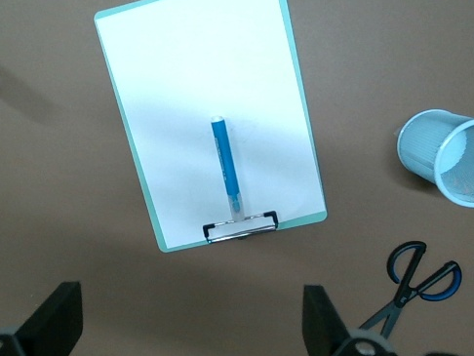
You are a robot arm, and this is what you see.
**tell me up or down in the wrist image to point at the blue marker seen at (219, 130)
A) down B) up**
B

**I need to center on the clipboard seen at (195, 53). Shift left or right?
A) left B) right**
A

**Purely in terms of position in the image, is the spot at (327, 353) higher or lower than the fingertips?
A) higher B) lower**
B

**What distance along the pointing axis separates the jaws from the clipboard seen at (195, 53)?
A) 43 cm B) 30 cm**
B

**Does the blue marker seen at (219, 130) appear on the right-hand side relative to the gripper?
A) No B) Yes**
B

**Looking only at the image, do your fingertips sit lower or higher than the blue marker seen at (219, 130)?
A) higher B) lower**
B

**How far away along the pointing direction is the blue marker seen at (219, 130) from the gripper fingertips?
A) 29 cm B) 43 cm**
A

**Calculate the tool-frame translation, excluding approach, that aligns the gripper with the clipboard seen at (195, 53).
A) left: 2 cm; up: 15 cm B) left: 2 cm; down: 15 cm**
A

